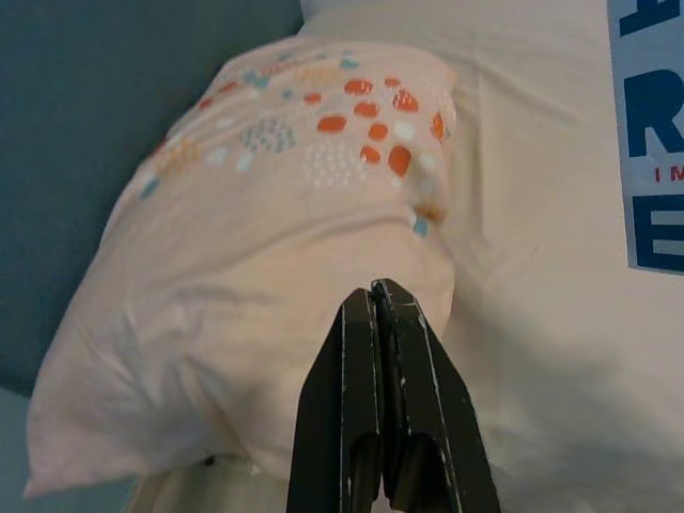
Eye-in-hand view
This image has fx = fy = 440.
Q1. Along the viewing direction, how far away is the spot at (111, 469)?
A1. 43 cm

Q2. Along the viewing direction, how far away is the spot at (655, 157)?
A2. 23 cm

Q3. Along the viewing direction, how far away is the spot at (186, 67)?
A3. 57 cm

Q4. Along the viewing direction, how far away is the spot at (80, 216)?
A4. 44 cm

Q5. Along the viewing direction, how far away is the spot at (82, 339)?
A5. 39 cm

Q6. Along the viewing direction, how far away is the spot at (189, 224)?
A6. 40 cm

